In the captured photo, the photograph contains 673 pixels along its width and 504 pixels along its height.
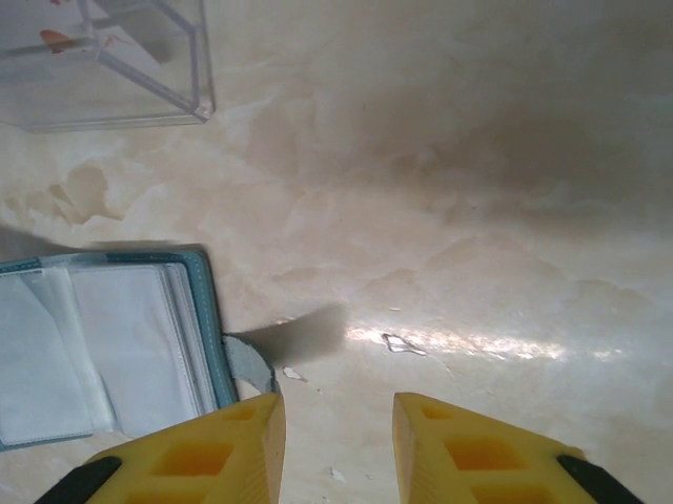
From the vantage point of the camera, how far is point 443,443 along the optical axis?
68 mm

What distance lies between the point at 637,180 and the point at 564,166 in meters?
0.020

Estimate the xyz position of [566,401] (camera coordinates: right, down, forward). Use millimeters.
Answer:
(80, 50, 142)

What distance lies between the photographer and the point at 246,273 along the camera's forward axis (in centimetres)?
17.4

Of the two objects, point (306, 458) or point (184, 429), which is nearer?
point (184, 429)

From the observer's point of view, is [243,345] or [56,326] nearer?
[243,345]

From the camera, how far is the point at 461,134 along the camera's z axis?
12.9cm

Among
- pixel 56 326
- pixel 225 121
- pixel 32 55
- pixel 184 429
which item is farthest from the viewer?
pixel 56 326

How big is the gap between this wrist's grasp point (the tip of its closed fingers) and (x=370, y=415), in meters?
0.087

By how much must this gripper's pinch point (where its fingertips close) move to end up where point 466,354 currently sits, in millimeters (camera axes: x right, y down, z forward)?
(47, 0, 57)

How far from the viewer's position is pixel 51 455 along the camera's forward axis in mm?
277

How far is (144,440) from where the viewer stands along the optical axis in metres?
0.069

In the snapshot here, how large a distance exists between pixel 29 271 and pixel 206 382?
0.105 meters

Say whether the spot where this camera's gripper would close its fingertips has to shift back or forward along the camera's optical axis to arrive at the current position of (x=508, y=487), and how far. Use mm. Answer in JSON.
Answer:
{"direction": "back", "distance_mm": 36}

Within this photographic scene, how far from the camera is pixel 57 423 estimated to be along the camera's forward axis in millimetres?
224

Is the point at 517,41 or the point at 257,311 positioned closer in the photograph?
the point at 517,41

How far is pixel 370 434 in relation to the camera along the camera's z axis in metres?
0.177

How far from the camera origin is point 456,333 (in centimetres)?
14.9

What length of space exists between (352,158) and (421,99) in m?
0.029

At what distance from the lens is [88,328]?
202 millimetres

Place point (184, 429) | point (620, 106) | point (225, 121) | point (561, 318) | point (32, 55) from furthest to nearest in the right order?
point (32, 55)
point (225, 121)
point (561, 318)
point (620, 106)
point (184, 429)

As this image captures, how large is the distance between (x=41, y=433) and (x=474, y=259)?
0.246 meters

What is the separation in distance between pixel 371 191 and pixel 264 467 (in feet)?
0.319

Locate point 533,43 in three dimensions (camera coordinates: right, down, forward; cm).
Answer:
(5.5, -6.0, 11.5)

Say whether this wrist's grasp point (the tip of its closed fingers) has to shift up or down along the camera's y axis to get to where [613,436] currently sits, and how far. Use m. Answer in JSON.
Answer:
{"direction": "down", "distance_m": 0.026}

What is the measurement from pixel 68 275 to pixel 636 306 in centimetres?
23.1

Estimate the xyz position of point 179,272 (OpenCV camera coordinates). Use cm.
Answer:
(-6.7, 0.7, 17.6)
